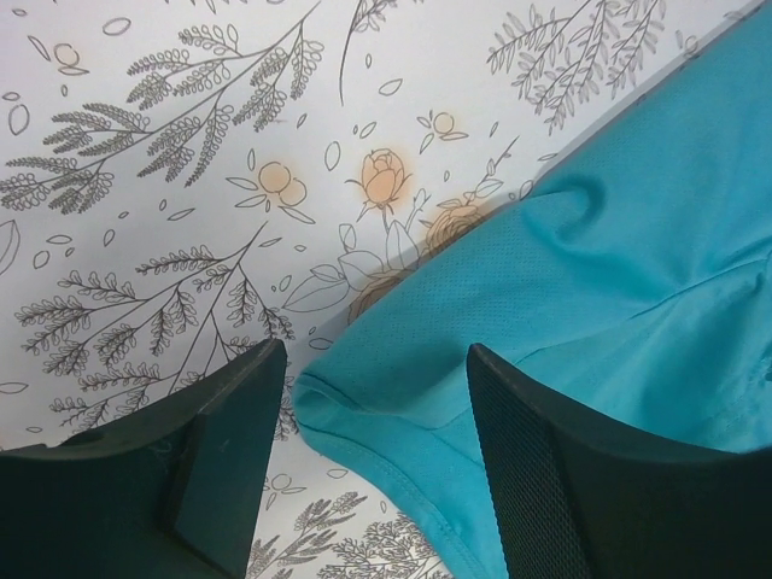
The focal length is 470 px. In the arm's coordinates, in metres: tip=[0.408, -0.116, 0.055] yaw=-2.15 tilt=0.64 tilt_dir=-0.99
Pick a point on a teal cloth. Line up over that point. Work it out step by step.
Teal cloth: pixel (620, 286)
Where the gripper would land: (359, 332)
Offset right in the image ≈ 0.110 m
Offset up in the image ≈ 0.007 m
Image right, in the arm's axes = (cos(yaw), sin(yaw)) = (cos(-2.15), sin(-2.15)) = (-0.547, -0.837)
Image up, in the arm's axes = (-sin(yaw), cos(yaw)) = (0.837, -0.547)
Move = offset right × image right + offset up × image up = 0.110 × (-0.547, -0.837) + 0.007 × (0.837, -0.547) = (-0.054, -0.096) m
Goal = tip + move = (0.408, -0.116) + (-0.054, -0.096) = (0.354, -0.212) m
Length of the move = √((-0.054)² + (-0.096)²) = 0.110 m
Already lined up (within 0.02 m)? 0.110 ≥ 0.02, so no
